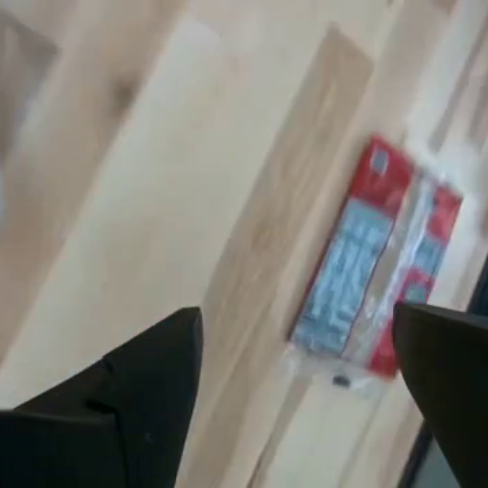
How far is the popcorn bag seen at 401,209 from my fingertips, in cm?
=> 26 cm
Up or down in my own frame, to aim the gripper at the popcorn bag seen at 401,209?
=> down
